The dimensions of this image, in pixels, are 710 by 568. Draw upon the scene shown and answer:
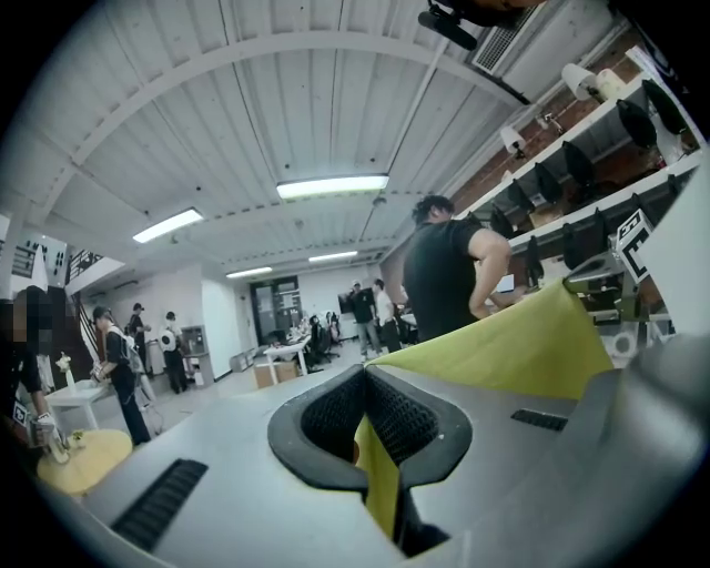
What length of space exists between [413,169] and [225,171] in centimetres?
232.2

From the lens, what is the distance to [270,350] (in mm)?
2291

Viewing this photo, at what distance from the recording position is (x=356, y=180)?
158.8 cm

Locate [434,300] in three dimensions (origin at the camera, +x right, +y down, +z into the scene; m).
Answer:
(0.349, 0.080, 0.740)

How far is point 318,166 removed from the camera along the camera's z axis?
1711 mm

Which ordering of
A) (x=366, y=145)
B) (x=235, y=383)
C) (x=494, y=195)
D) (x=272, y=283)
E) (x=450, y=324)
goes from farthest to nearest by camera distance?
(x=272, y=283), (x=235, y=383), (x=366, y=145), (x=494, y=195), (x=450, y=324)

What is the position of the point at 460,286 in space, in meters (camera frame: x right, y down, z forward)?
(0.445, 0.017, 0.670)

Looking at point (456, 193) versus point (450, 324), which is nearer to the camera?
point (450, 324)

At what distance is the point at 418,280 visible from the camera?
77.8 centimetres

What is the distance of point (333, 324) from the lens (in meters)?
4.115

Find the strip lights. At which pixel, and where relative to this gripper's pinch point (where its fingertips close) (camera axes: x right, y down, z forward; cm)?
[334,186], offset (-26.7, -107.0, 151.4)

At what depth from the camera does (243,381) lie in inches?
109.61

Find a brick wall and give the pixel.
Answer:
(533, 141)

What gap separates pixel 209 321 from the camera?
3001mm

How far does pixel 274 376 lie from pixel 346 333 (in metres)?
3.121

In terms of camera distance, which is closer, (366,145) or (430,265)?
(430,265)

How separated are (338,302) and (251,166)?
382.0cm

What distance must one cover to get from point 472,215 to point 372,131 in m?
1.276

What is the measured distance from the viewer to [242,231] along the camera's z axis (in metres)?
2.590
